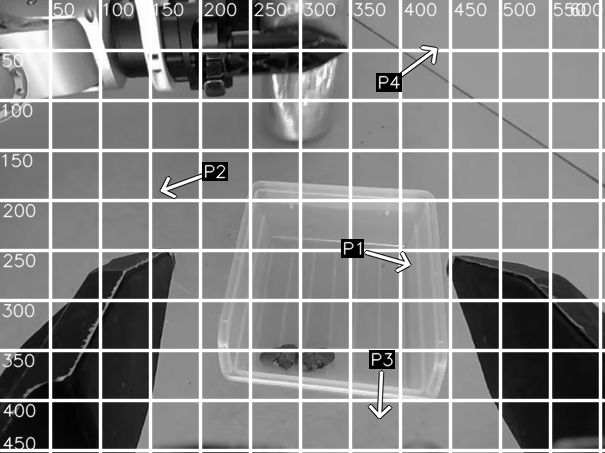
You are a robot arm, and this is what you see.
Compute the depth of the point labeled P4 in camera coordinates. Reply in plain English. 15.7 inches.
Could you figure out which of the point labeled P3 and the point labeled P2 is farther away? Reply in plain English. The point labeled P2 is deeper.
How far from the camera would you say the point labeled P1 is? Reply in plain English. The camera is 10.9 inches from the point labeled P1.
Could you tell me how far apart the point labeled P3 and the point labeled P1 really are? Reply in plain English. It's about 3.5 inches.
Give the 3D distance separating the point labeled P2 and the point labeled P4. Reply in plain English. 10.5 inches
